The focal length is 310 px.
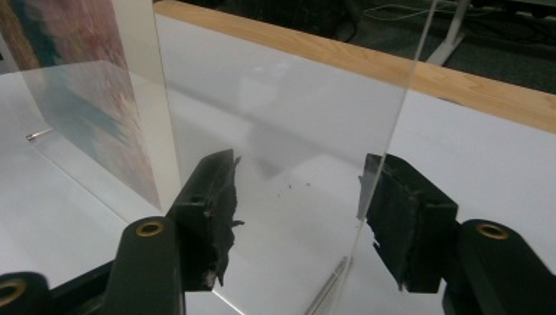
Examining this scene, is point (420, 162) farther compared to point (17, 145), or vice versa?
point (17, 145)

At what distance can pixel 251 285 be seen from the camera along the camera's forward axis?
0.20m

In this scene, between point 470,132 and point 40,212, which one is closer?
point 40,212

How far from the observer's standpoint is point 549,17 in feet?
5.45

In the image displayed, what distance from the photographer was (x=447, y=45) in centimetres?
152.0

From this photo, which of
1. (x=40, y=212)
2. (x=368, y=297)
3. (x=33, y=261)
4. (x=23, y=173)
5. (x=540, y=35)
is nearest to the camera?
(x=368, y=297)

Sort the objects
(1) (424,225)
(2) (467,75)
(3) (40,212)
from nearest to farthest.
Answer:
(1) (424,225) < (3) (40,212) < (2) (467,75)

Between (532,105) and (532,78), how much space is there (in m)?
1.36

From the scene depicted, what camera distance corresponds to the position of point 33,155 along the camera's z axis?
300 mm

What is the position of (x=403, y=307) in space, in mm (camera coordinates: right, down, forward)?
(76, 91, 189)

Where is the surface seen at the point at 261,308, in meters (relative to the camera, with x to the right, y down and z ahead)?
(-0.010, 0.094, 0.192)

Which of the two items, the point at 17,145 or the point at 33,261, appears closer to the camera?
the point at 33,261

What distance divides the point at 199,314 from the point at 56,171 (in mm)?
203

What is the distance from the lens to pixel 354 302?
0.19 m

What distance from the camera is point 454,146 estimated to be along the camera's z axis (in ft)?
0.90

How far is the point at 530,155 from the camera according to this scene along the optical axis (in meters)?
0.26

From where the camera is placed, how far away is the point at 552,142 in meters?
0.27

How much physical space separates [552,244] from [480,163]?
7.3cm

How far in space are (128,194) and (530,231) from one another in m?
0.30

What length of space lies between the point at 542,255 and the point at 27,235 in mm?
372

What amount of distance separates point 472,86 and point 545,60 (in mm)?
1513

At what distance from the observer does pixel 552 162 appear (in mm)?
257

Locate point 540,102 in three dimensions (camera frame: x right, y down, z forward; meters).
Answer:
(0.278, -0.058, 0.336)
